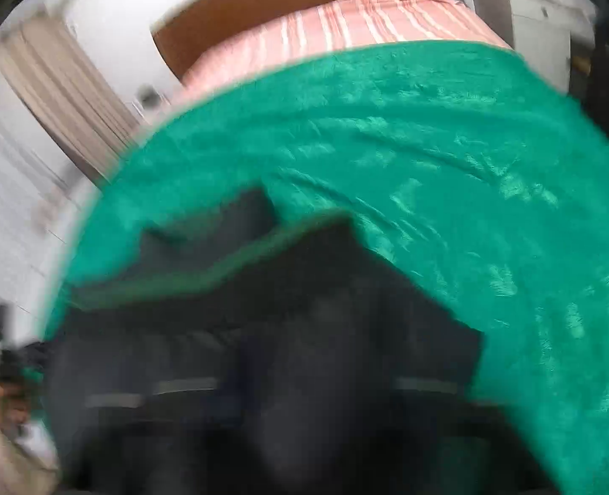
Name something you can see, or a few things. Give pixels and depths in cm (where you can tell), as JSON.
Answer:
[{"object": "blanket", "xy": [470, 187], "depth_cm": 21.6}, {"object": "beige curtain", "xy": [61, 103]}, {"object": "pink striped bed sheet", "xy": [344, 22]}, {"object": "wooden headboard", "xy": [216, 14]}]

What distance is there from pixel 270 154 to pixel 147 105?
202.7 centimetres

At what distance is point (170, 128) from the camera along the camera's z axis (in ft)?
2.215

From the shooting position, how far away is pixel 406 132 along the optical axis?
0.289 metres

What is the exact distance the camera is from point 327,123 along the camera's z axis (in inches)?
14.15

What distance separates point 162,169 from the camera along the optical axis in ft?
1.633

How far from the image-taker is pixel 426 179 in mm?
239

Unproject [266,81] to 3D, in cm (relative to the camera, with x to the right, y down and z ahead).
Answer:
(-10.3, -45.7, 60.5)

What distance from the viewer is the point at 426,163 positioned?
0.822ft

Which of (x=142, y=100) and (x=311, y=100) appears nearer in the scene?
(x=311, y=100)

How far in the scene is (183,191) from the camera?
1.310ft

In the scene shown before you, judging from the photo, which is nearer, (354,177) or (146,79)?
(354,177)

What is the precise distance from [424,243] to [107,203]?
746 mm

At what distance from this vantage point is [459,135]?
256 mm

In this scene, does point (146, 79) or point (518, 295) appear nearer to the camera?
point (518, 295)

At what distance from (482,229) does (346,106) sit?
29.0 cm

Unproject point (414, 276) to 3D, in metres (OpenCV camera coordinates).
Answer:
(0.087, 0.022, 0.194)

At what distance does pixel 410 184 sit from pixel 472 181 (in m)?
0.067
